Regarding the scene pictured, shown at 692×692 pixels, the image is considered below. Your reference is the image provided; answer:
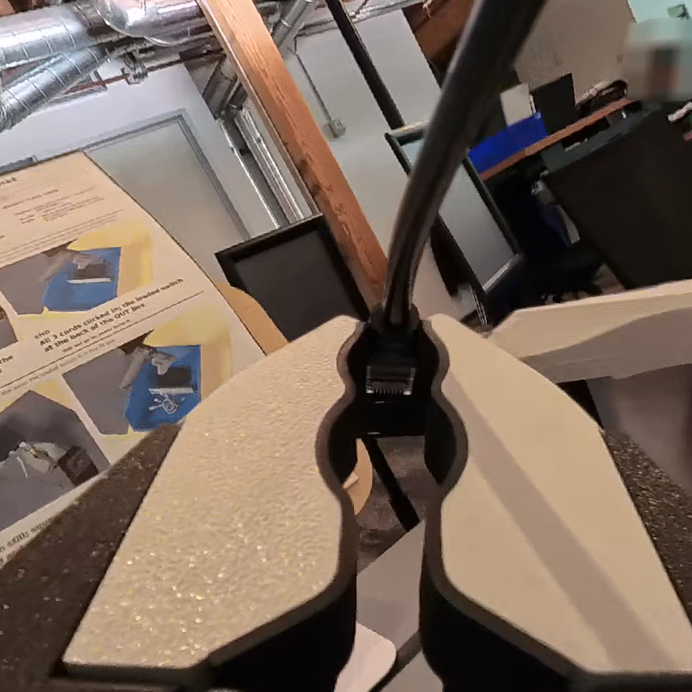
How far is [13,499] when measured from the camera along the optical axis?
44.5cm

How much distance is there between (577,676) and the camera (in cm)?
6.0

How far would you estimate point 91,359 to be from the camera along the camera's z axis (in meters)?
0.503

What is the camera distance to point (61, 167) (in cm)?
64.2

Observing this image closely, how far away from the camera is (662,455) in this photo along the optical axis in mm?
142

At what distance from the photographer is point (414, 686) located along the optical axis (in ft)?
1.516

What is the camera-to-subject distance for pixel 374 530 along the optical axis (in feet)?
8.685
